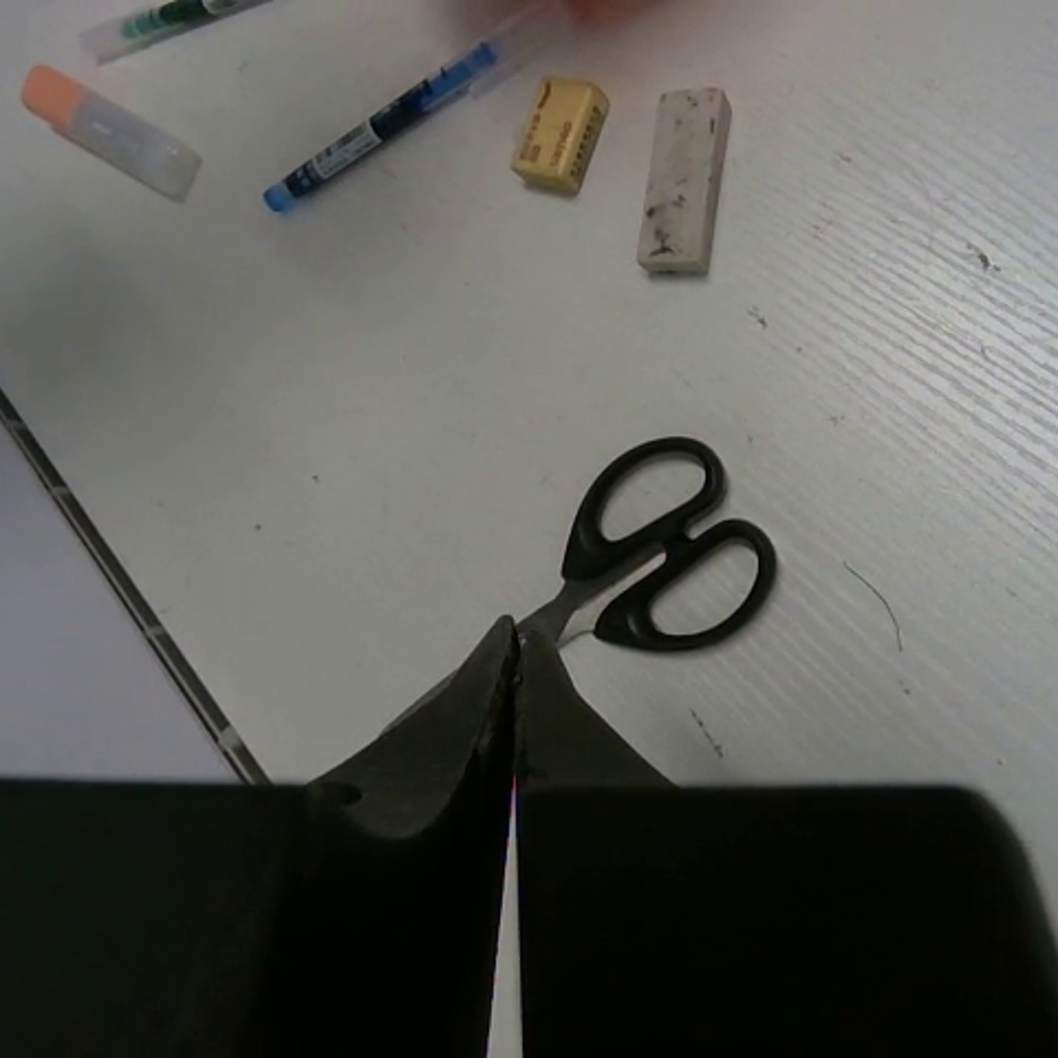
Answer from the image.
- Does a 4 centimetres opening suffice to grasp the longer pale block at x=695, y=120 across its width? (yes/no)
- Yes
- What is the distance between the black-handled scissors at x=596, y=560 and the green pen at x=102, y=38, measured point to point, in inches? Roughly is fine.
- The distance is about 15 inches.
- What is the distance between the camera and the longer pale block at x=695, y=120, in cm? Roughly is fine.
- Maybe 26 centimetres.
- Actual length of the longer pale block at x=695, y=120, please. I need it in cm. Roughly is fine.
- Around 6 centimetres, longest side.
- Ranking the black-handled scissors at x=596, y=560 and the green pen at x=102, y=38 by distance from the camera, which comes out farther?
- The green pen is further away.
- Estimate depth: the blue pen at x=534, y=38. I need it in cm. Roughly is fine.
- The blue pen at x=534, y=38 sits about 30 centimetres away.
